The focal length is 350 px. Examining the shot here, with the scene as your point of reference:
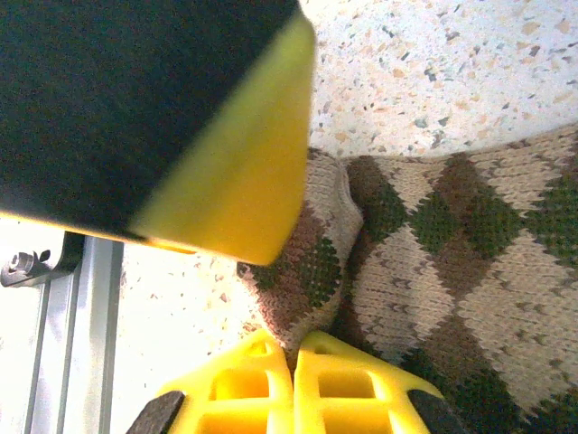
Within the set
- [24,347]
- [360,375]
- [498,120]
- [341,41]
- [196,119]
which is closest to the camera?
[196,119]

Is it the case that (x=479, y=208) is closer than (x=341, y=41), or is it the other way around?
(x=479, y=208)

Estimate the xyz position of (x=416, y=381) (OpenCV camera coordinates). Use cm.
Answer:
(2.4, 3.0, 6.6)

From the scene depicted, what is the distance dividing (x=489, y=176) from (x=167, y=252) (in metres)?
0.121

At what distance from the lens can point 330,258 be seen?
8.4cm

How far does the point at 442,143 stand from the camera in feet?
0.323

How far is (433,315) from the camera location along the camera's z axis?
0.268 ft

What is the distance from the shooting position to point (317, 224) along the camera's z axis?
0.083 m

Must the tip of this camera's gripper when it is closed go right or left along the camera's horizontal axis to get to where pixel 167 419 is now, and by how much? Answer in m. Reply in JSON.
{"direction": "left", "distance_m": 0.021}

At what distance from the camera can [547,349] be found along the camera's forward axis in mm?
70

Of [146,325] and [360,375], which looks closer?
[360,375]

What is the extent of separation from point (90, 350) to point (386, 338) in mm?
141

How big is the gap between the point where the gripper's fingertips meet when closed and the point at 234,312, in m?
0.036

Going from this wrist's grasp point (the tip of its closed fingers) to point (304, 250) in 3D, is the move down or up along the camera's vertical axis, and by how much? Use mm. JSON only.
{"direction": "up", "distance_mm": 28}

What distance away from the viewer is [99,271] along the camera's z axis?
0.562 ft

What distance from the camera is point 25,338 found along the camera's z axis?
0.635 feet

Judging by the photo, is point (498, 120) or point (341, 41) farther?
point (341, 41)

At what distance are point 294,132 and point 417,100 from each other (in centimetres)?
6.8

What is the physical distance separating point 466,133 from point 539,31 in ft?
0.103

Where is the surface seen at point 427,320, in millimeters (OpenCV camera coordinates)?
(32, 23, 82)

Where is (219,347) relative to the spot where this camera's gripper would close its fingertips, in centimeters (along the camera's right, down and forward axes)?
(-2.6, 1.0, 3.0)

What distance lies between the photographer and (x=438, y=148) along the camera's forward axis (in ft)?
0.324

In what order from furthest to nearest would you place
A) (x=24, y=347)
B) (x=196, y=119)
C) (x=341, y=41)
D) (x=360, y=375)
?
(x=24, y=347) > (x=341, y=41) > (x=360, y=375) > (x=196, y=119)

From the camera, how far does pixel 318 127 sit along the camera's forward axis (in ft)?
0.402

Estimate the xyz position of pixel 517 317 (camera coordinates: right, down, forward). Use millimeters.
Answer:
(48, 20, 74)

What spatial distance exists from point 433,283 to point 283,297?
3.6cm

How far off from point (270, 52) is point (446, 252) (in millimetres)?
64
